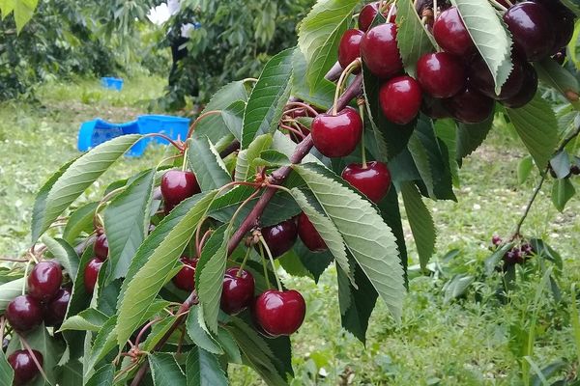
Given point x=426, y=133 and the cherry stem at x=272, y=262, return the one closer to the camera.
Answer:
cherry stem at x=272, y=262
How far does the camera sit from point x=375, y=93? I need it in cm. Leave out the unit.
Answer:
52.3
depth from camera for the dark red cherry at x=488, y=83
I need it in cm. Leave out the unit.
Answer:
48.5
I'm trying to figure out if the cherry at x=382, y=51 or point x=44, y=312 is closer to the camera. Which?
Answer:
cherry at x=382, y=51
